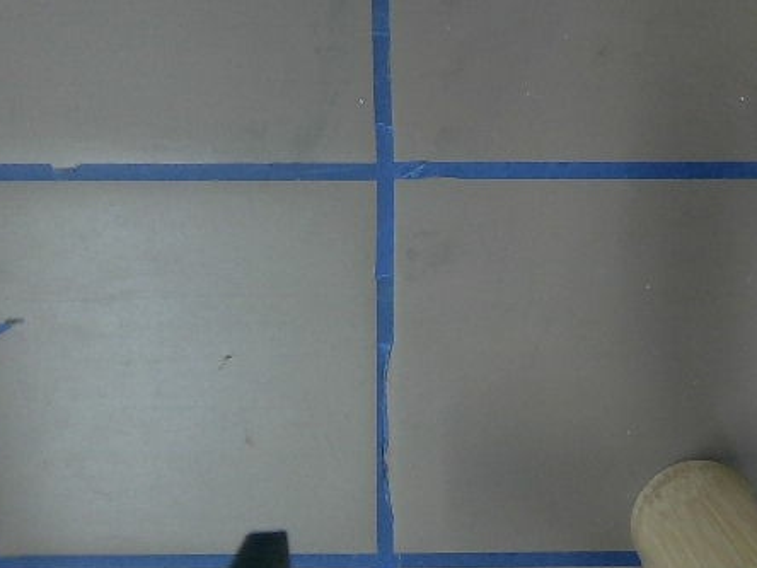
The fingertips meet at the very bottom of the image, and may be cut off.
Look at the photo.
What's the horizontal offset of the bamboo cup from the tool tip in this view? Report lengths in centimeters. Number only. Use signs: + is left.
-10.9

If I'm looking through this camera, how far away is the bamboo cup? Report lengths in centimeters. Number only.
41.4

